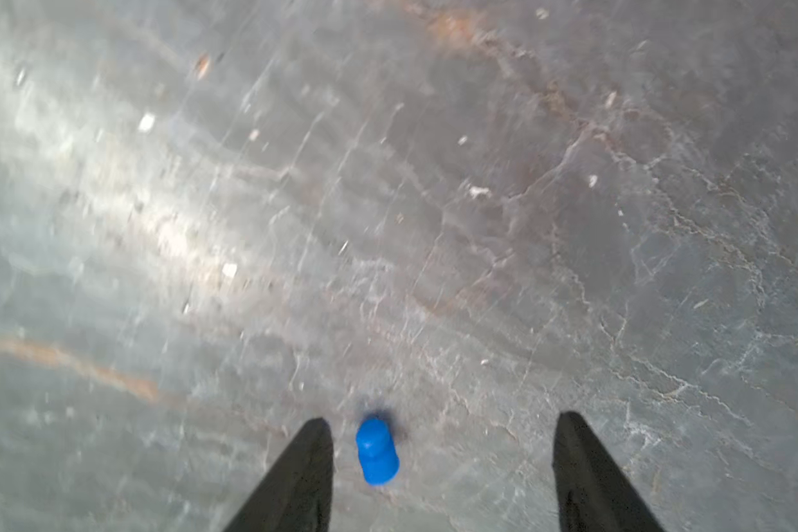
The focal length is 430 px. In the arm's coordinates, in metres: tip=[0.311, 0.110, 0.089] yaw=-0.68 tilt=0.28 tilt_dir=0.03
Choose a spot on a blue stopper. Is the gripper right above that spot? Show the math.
Blue stopper: pixel (375, 442)
Going straight down, the gripper lands at: (394, 285)
Gap right in the image ~ -0.011 m
Gap up in the image ~ -0.061 m
Image right, in the arm's axes = (cos(yaw), sin(yaw)) = (cos(-0.68), sin(-0.68)) = (0.778, -0.629)
Image up, in the arm's axes = (-sin(yaw), cos(yaw)) = (0.629, 0.778)
Move = gap right * image right + gap up * image up = -0.011 * (0.778, -0.629) + (-0.061) * (0.629, 0.778) = (-0.047, -0.041) m
Target = tip + move = (0.311, 0.110) + (-0.047, -0.041) = (0.264, 0.069) m
Distance to move = sqrt((-0.047)**2 + (-0.041)**2) = 0.062 m
Lined up (within 0.02 m)? 0.062 >= 0.02, so no
